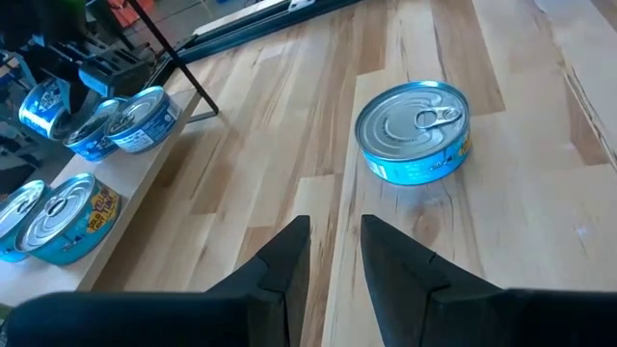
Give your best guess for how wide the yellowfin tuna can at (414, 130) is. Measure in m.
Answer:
0.081 m
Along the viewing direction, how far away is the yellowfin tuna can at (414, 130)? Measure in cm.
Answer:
22.9 cm
